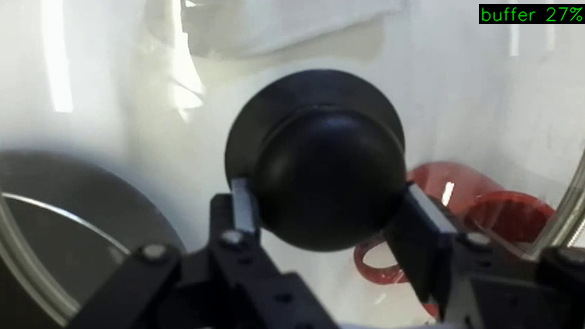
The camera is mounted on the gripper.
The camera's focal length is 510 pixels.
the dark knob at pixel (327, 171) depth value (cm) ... 14.0
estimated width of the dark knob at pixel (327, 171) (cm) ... 5.1
